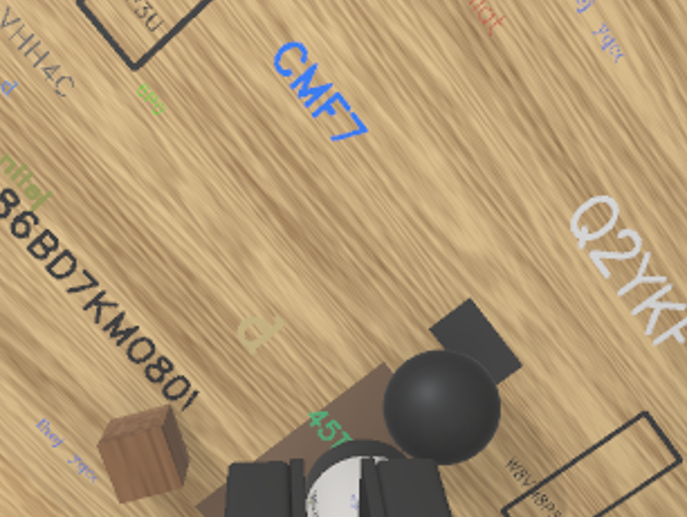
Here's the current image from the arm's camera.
Question: Left of the end effector or right of it, where's the cube near (144, 455)?
A. right
B. left
Answer: B.

Question: Horizontal and vertical move so the jaws point at point (160, 506)?
A. 5.4 centimeters to the right, 10.4 centimeters down
B. 5.4 centimeters to the right, 10.4 centimeters up
C. 5.4 centimeters to the left, 10.4 centimeters up
D. 5.4 centimeters to the left, 10.4 centimeters down
Answer: D.

Question: what's the side-to-side gap from the fingers to the ball
A. 4.3 centimeters to the right
B. 4.3 centimeters to the left
Answer: A.

Question: How far in front of the tool tip does the ball sit along the approach axis, ignoring sideways offset?
A. 6.0 centimeters
B. 14.1 centimeters
C. 9.2 centimeters
Answer: C.

